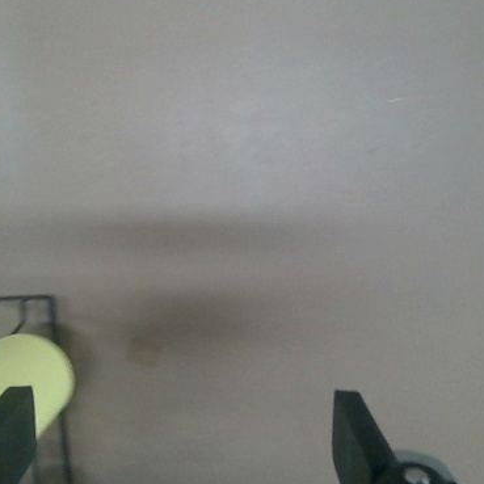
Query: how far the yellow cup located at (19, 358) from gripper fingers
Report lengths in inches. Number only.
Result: 9.0
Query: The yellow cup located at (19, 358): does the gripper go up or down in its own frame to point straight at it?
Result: down
